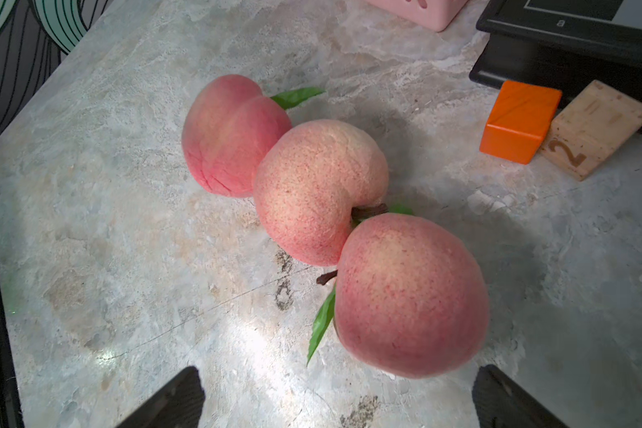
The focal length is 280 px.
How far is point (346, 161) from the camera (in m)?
0.137
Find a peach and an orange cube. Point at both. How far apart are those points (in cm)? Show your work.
Peach: pixel (324, 172), depth ≈ 13.6 cm
Orange cube: pixel (525, 106), depth ≈ 15.2 cm
Gap in the image plane ≈ 11.5 cm
Depth gap = 15.2 - 13.6 = 1.6 cm
Distance = √(gap in the image plane² + depth gap²) = √(11.5² + 1.6²) = 11.6 cm
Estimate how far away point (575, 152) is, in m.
0.148
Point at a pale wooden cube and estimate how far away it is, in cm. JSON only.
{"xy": [602, 117], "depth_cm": 13.8}
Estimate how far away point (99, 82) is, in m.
0.361
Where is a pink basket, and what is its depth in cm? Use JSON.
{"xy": [426, 0], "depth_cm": 19.2}
